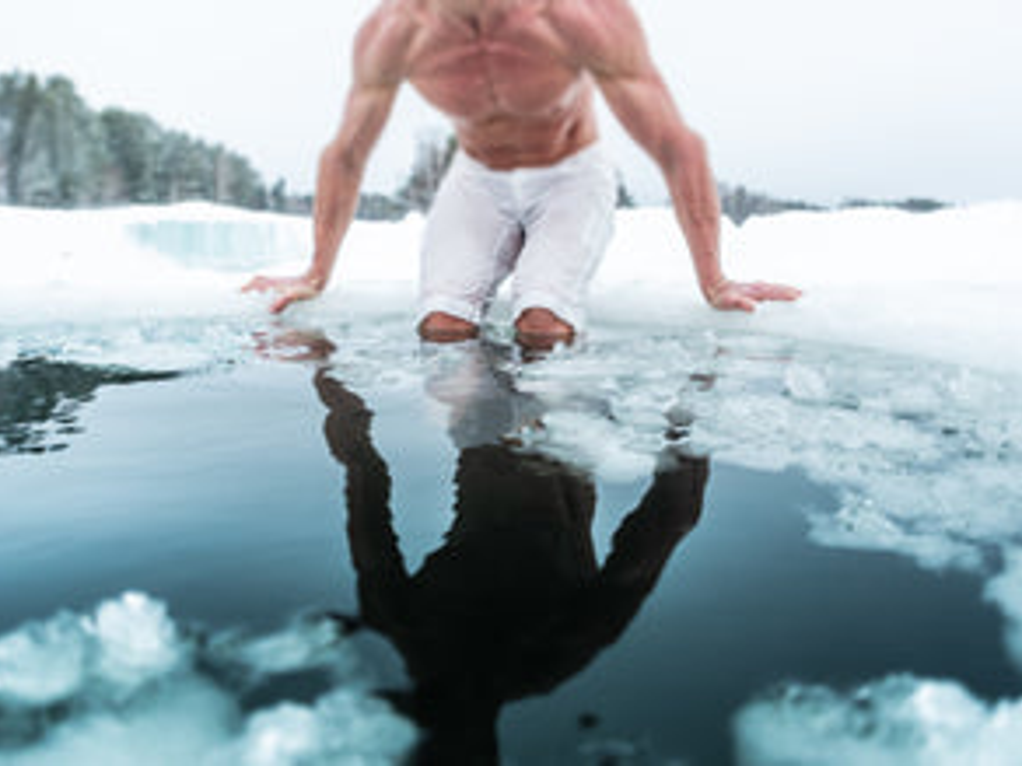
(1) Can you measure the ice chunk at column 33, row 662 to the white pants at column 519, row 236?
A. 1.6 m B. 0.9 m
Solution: A
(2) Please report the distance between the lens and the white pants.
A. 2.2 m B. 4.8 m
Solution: A
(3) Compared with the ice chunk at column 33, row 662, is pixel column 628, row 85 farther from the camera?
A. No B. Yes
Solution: B
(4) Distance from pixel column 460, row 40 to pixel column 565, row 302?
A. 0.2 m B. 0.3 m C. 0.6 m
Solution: C
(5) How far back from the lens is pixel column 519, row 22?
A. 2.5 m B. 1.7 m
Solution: B
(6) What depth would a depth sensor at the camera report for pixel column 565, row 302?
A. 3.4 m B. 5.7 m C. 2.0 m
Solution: C
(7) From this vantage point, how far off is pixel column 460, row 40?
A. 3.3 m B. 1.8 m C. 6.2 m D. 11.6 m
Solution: B
